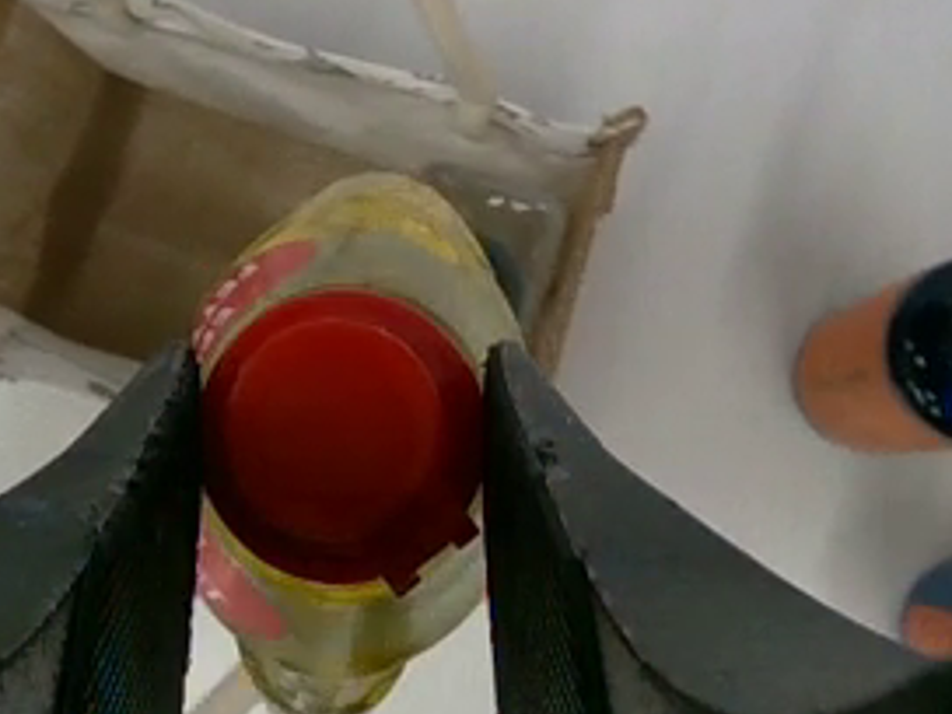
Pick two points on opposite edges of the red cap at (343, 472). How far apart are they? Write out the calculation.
True span ~ 2.7 cm
Endpoints: (343, 292), (343, 582)
Span in pixels = 582 - 292 = 290 px
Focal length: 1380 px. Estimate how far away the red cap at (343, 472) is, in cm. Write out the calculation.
Distance from the camera = focal length * true span / span in pixels = 1380 * 2.7 / 290 = 12.8 cm
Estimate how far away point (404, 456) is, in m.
0.128
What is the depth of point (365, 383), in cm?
12.9
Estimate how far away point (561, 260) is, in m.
0.391
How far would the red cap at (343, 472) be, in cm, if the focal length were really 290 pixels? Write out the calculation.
Distance from the camera = focal length * true span / span in pixels = 290 * 2.7 / 290 = 2.7 cm
